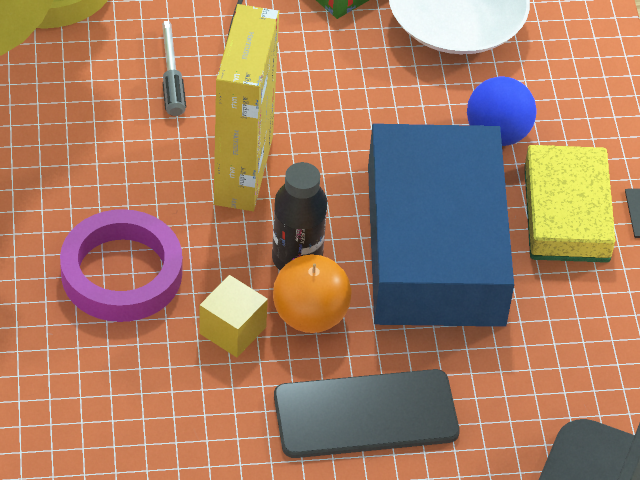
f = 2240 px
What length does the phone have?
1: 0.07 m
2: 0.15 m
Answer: 2
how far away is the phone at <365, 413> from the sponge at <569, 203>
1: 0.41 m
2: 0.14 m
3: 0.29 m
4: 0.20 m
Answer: 3
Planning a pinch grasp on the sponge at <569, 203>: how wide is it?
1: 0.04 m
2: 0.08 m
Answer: 2
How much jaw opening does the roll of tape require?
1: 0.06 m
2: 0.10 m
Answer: 2
